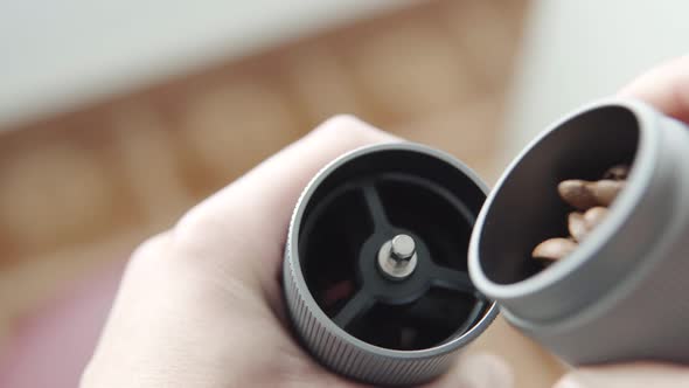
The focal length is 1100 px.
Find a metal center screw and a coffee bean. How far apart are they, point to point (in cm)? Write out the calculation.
Metal center screw: at (397, 257), depth ~ 26.9 cm
Coffee bean: at (554, 249), depth ~ 23.6 cm
Gap in the image plane ~ 3.2 cm
Depth gap = 26.9 - 23.6 = 3.3 cm
Distance = sqrt(gap in the image plane**2 + depth gap**2) = sqrt(3.2**2 + 3.3**2) = 4.6 cm
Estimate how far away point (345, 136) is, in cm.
34.5
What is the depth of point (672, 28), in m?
0.39
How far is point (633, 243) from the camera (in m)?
0.21
